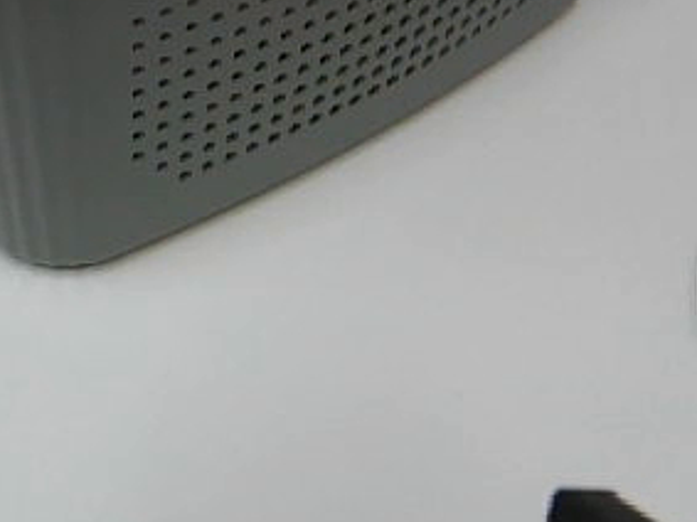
From this vantage point, how far off is the grey basket at (213, 43)? Reply in plain English.
Its depth is about 41.7 cm.
Which is the far one, the point at (624, 3) or the point at (427, 244)? Reply in plain English.
The point at (624, 3), by depth.
Straight-line distance, the grey basket at (213, 43) to the point at (427, 244)? Reply in plain English.
Looks like 13.3 cm.
